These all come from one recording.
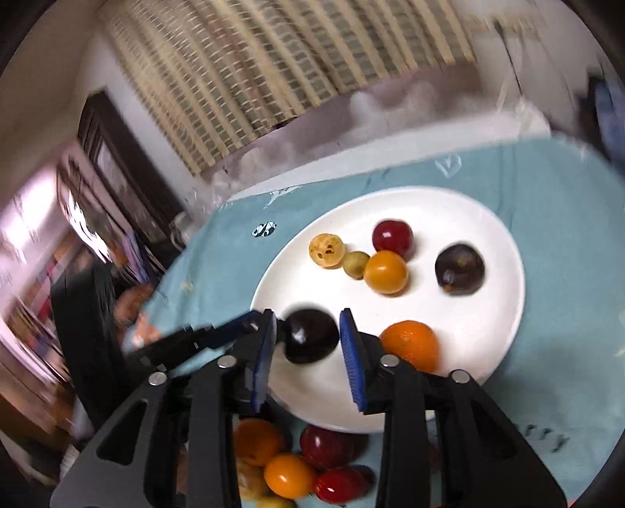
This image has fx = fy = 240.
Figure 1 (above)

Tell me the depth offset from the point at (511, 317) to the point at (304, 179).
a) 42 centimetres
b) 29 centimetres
a

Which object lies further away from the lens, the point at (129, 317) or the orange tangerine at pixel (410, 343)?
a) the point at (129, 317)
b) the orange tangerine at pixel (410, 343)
a

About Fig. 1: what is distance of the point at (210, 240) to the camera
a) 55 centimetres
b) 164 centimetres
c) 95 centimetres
a

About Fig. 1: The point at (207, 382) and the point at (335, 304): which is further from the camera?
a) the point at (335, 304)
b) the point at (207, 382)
a

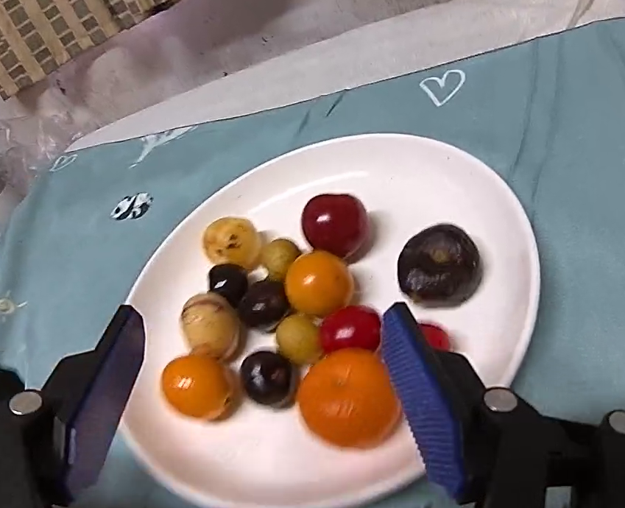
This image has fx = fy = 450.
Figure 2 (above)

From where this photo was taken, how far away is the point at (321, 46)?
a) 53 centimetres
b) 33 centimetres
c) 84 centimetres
a

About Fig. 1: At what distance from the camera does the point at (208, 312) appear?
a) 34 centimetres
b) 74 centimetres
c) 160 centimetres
a

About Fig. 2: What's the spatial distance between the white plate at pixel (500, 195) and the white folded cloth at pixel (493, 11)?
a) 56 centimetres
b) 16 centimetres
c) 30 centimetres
c

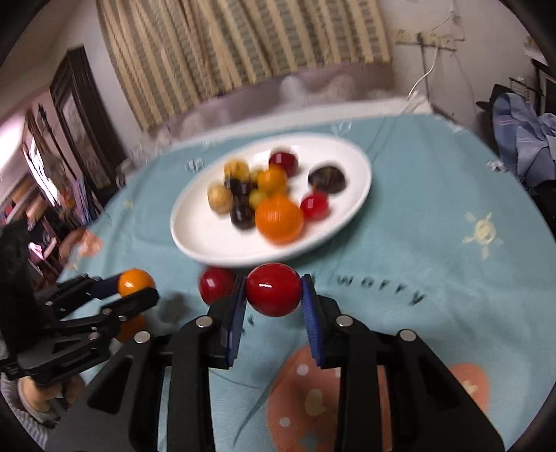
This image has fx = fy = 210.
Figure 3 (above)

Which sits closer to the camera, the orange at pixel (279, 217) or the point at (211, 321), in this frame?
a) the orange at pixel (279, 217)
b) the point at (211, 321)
b

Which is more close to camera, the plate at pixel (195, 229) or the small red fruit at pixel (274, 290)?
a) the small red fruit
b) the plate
a

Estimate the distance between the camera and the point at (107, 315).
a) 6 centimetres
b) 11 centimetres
b

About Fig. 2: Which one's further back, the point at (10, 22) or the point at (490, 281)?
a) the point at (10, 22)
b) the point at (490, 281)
a

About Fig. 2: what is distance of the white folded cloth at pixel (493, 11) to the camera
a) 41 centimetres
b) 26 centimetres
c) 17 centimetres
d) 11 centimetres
a

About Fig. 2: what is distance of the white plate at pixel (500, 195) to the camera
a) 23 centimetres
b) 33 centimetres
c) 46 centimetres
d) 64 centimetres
a

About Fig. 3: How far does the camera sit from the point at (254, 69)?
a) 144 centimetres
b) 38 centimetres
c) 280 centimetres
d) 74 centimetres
d

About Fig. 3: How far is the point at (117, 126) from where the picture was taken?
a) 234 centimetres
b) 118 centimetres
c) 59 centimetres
b

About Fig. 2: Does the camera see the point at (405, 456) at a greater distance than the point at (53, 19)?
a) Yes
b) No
b

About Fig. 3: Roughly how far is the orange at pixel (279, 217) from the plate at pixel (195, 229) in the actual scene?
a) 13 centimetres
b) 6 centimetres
a

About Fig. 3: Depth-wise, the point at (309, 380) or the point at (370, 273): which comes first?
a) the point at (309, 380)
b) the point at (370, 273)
a

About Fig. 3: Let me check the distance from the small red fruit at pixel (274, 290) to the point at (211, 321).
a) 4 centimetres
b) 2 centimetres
a

